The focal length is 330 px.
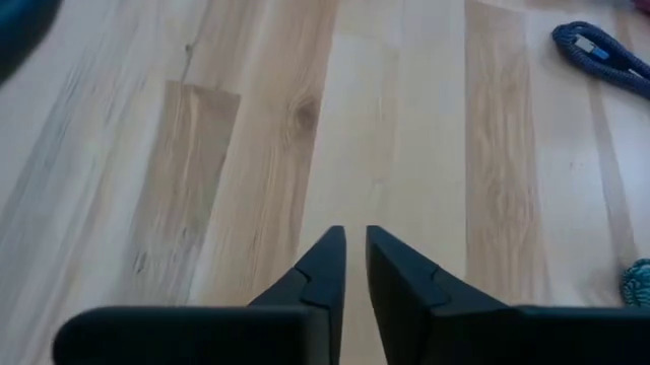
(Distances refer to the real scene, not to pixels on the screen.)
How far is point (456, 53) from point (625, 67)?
0.12 m

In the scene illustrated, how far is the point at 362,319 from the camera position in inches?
6.03

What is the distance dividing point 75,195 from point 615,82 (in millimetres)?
333

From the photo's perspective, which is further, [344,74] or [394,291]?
[344,74]

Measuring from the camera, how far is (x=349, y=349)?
0.15 meters

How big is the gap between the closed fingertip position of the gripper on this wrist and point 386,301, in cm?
2.9

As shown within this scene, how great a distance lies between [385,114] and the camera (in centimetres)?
19.0

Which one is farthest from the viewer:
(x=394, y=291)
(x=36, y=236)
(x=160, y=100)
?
(x=160, y=100)

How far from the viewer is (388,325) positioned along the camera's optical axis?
8.1cm

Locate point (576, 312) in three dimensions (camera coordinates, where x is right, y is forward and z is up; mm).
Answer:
(27, 35, -14)

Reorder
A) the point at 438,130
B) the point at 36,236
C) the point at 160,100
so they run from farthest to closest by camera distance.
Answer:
the point at 438,130 > the point at 160,100 > the point at 36,236

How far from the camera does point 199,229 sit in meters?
0.15

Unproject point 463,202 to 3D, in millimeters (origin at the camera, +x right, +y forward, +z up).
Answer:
(75, 180, -9)

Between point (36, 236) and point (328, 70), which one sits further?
point (328, 70)

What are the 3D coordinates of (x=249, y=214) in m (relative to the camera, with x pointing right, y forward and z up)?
(-0.038, 0.160, -0.014)

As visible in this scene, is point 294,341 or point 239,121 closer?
point 294,341

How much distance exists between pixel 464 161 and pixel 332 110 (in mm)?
81

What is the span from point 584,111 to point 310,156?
187mm

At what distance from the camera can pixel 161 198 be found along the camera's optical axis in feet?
0.51

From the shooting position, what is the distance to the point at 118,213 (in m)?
0.15

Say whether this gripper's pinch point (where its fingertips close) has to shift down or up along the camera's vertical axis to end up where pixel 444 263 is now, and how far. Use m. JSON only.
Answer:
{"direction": "down", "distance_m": 0.021}

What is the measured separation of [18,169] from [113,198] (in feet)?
0.14

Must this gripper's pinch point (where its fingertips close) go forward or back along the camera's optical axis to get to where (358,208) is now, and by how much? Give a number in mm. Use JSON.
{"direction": "forward", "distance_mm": 60}

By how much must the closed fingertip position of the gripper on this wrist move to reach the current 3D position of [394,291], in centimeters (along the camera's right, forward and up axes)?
(0.5, -3.4, -0.5)

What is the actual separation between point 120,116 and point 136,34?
0.05 m

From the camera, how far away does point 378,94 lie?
0.634 ft

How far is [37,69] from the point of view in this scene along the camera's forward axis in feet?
0.54
